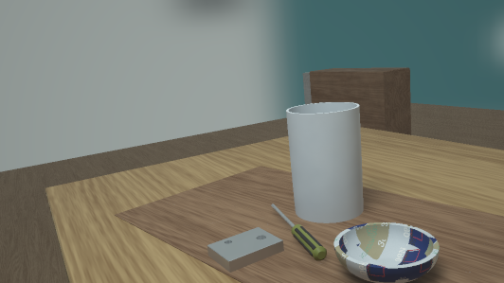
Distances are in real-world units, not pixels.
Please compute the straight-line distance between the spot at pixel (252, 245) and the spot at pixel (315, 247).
approx. 7 centimetres

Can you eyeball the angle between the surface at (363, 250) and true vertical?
approx. 52 degrees

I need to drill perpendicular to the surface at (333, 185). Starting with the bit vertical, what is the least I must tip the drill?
approx. 89 degrees

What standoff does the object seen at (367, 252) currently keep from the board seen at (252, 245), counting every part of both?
approx. 6 centimetres

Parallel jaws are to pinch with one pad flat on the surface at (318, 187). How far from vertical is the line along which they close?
approx. 89 degrees

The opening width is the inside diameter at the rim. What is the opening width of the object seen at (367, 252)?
approx. 8 centimetres

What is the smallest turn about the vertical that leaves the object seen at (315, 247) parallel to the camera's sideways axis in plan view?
approx. 75 degrees

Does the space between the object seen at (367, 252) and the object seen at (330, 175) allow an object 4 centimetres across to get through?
yes

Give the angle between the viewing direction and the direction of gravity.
approx. 78 degrees

